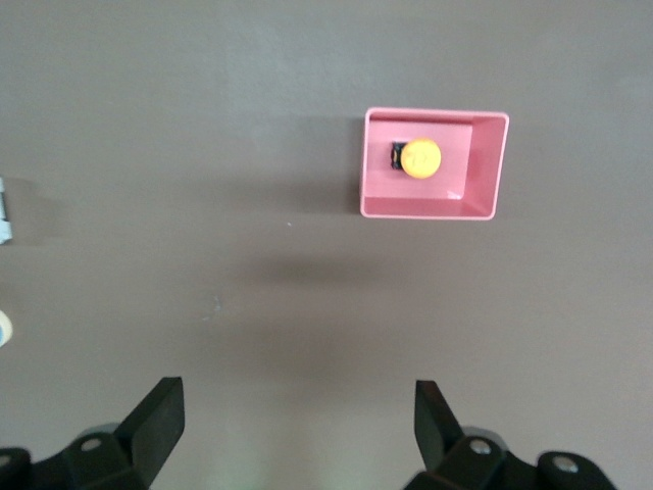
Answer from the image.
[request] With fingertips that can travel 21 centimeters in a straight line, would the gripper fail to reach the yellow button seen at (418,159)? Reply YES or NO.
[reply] YES.
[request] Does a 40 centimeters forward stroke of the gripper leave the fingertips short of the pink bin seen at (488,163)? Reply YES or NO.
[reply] NO.
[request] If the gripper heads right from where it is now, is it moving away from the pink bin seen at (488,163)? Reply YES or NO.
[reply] NO.
